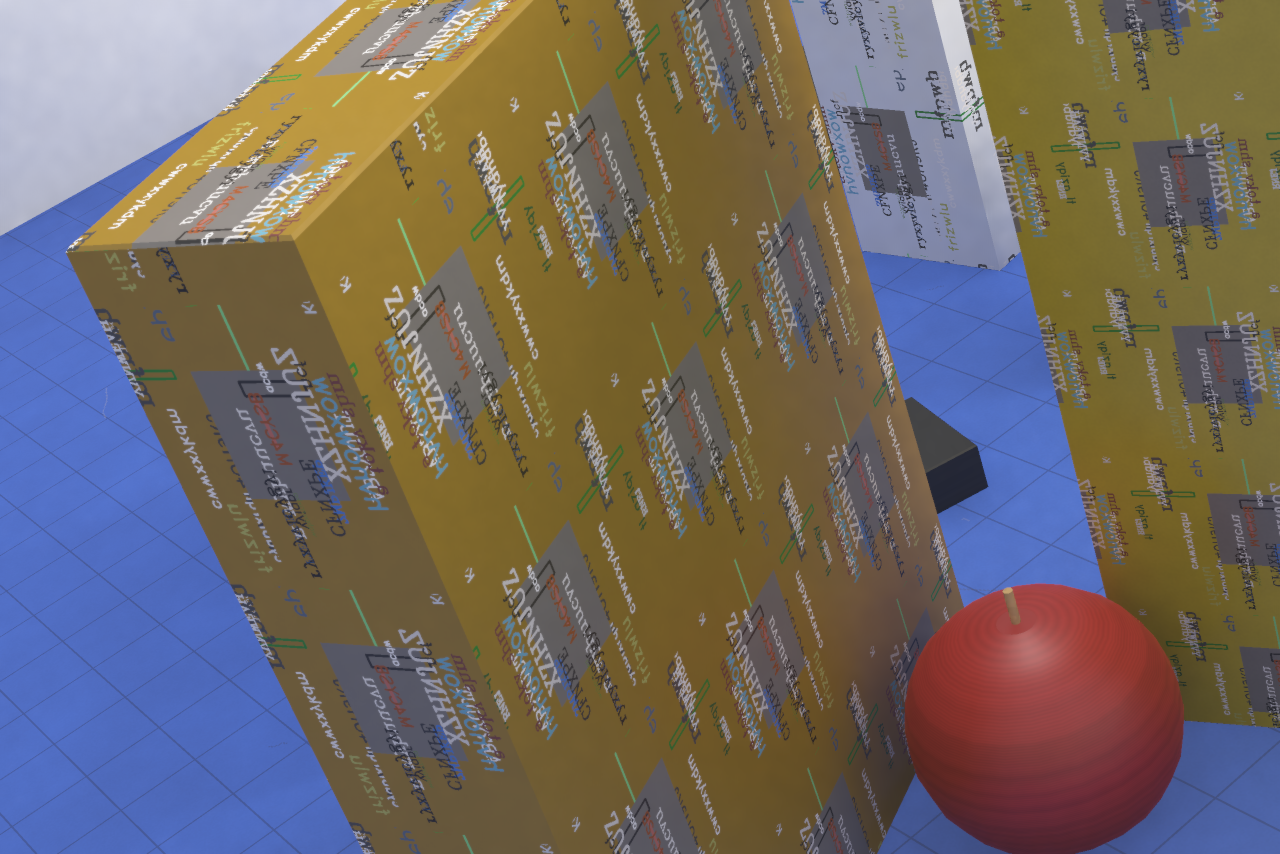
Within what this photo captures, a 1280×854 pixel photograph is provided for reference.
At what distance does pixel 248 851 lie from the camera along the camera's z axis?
69.9cm

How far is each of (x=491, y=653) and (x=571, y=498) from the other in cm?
4.3

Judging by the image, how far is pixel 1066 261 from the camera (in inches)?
21.54

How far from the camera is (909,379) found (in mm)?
812

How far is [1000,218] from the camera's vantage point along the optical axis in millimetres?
850

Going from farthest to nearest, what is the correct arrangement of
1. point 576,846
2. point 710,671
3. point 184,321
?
point 710,671 → point 576,846 → point 184,321

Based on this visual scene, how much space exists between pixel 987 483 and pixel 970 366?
3.07 inches

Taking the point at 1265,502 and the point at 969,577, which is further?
the point at 969,577

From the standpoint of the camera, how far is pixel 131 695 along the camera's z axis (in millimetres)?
793

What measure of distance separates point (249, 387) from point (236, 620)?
39.9 cm

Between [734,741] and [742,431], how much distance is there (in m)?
0.075

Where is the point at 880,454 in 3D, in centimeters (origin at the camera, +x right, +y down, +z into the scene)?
(6.6, 0.8, 61.5)

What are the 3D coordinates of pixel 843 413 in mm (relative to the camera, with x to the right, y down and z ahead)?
(54, -4, 594)

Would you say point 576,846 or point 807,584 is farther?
point 807,584

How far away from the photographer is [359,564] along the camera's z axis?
0.446 metres

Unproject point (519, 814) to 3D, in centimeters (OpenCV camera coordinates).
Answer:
(-2.5, 8.2, 47.4)

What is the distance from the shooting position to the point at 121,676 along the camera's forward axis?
2.643 feet

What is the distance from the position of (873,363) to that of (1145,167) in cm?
11.2

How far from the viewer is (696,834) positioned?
0.526 meters

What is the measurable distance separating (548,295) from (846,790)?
0.191m

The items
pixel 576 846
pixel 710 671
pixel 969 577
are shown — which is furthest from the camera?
pixel 969 577

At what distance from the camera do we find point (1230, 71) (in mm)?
498

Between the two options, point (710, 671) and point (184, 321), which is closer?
point (184, 321)
